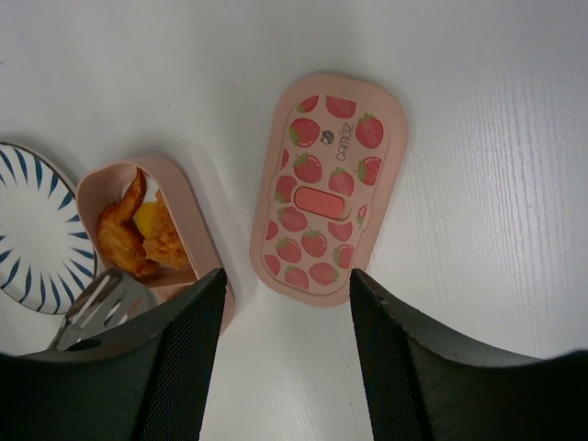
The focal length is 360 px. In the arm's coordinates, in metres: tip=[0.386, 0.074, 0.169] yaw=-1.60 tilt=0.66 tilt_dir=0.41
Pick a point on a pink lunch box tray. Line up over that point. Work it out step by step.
Pink lunch box tray: pixel (340, 129)
Spot straight below the gripper: (345, 200)
Offset right in the image ~ -0.006 m
Offset up in the image ~ 0.054 m
Image right, in the arm's axes = (cos(yaw), sin(yaw)) = (cos(-1.60), sin(-1.60)) = (-0.029, -1.000)
Image up, in the arm's axes = (-sin(yaw), cos(yaw)) = (1.000, -0.029)
Move = offset right * image right + offset up * image up = -0.006 * (-0.029, -1.000) + 0.054 * (1.000, -0.029) = (0.054, 0.004) m
New position = tip + move = (0.386, 0.074) + (0.054, 0.004) = (0.440, 0.078) m
Length of the move = sqrt(0.054**2 + 0.004**2) = 0.054 m
Lined up before moving (within 0.02 m)? 0.054 >= 0.02, so no
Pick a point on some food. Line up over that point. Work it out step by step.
Food: pixel (138, 234)
Spot straight below the gripper: (345, 200)
Offset right in the image ~ -0.194 m
Offset up in the image ~ -0.046 m
Image right, in the arm's axes = (cos(yaw), sin(yaw)) = (cos(-1.60), sin(-1.60)) = (-0.029, -1.000)
Image up, in the arm's axes = (-sin(yaw), cos(yaw)) = (1.000, -0.029)
Move = offset right * image right + offset up * image up = -0.194 * (-0.029, -1.000) + (-0.046) * (1.000, -0.029) = (-0.040, 0.195) m
New position = tip + move = (0.386, 0.074) + (-0.040, 0.195) = (0.346, 0.269) m
Length of the move = sqrt((-0.040)**2 + 0.195**2) = 0.199 m
Lined up before moving (within 0.02 m)? 0.199 >= 0.02, so no
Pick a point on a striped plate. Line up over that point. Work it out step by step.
Striped plate: pixel (48, 257)
Spot straight below the gripper: (345, 200)
Offset right in the image ~ -0.343 m
Offset up in the image ~ -0.095 m
Image right, in the arm's axes = (cos(yaw), sin(yaw)) = (cos(-1.60), sin(-1.60)) = (-0.029, -1.000)
Image up, in the arm's axes = (-sin(yaw), cos(yaw)) = (1.000, -0.029)
Move = offset right * image right + offset up * image up = -0.343 * (-0.029, -1.000) + (-0.095) * (1.000, -0.029) = (-0.085, 0.346) m
New position = tip + move = (0.386, 0.074) + (-0.085, 0.346) = (0.301, 0.420) m
Length of the move = sqrt((-0.085)**2 + 0.346**2) = 0.356 m
Lined up before moving (within 0.02 m)? 0.356 >= 0.02, so no
